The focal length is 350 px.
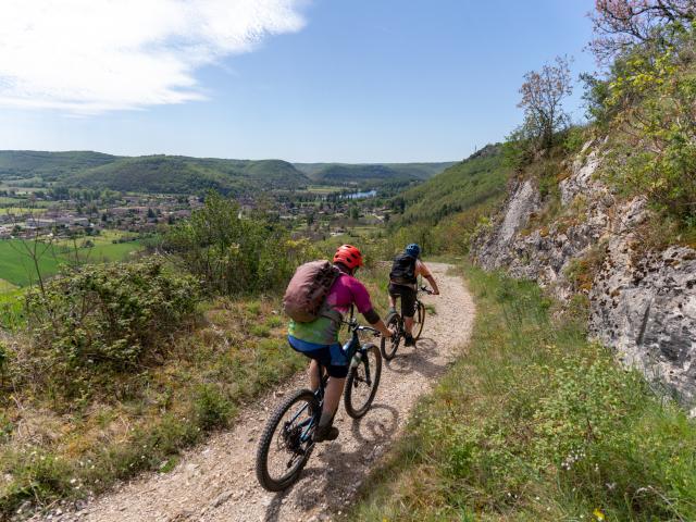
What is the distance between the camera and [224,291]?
984 cm

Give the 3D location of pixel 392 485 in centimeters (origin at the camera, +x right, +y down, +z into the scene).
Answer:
(47, 241, 375)

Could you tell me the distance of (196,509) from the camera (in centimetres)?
384

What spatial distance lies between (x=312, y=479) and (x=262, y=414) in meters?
1.68

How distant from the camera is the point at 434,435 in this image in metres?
4.18

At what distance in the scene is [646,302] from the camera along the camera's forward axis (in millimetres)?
5242

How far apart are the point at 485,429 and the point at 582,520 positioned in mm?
1473

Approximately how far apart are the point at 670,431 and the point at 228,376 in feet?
19.4

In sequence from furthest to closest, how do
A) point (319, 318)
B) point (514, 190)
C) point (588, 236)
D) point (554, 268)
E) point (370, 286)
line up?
1. point (514, 190)
2. point (370, 286)
3. point (554, 268)
4. point (588, 236)
5. point (319, 318)

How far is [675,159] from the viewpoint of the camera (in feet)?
16.8

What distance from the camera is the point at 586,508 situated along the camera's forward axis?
2.72 meters

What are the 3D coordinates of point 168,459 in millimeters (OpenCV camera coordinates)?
(-2363, 2606, 4586)

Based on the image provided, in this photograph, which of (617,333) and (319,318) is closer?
(319,318)

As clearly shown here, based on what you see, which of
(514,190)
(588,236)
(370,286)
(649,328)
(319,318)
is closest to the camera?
(319,318)

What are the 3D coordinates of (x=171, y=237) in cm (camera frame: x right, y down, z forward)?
(-510, -67, 1008)

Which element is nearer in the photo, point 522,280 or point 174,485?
point 174,485

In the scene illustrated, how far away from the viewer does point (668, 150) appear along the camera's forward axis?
5172mm

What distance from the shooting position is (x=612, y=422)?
322cm

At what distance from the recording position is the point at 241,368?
21.1 ft

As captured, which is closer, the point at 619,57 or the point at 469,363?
the point at 469,363

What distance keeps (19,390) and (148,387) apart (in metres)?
1.80

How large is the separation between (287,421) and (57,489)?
8.86ft

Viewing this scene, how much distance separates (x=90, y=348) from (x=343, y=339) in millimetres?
4788
